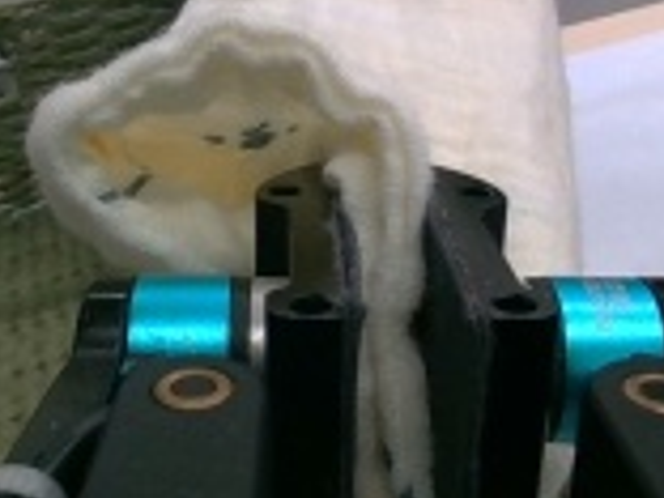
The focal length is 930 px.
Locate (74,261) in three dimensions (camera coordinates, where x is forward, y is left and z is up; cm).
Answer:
(44.6, 12.6, -0.6)

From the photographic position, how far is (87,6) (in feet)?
1.43

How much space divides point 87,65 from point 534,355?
0.41 m

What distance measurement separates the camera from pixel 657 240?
1.497 ft

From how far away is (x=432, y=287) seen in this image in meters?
0.09

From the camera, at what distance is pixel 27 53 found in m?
0.43

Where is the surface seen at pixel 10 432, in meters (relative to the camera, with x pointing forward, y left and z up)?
(0.361, 0.127, -0.072)

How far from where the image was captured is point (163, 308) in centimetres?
8.3

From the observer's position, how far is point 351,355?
0.08m

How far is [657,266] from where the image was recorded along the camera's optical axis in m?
0.44

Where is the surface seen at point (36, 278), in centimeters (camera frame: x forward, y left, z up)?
(43.6, 14.2, -1.4)

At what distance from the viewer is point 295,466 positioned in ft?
0.27

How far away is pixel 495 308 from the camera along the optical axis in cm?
8.1
